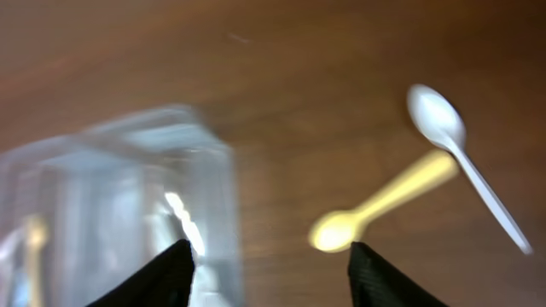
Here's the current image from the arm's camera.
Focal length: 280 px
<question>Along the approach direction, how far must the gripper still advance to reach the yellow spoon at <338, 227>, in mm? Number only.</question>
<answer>150</answer>
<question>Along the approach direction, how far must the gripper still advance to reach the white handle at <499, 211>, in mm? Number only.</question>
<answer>133</answer>
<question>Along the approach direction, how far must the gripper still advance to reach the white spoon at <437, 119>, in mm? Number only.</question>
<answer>188</answer>
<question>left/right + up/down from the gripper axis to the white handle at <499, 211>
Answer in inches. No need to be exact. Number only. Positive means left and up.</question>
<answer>[-8, -3]</answer>
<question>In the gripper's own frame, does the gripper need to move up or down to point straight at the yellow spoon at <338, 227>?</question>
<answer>down</answer>
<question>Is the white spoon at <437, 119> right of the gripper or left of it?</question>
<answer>right</answer>
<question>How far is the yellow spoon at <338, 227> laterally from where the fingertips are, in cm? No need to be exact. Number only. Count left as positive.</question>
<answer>-7</answer>
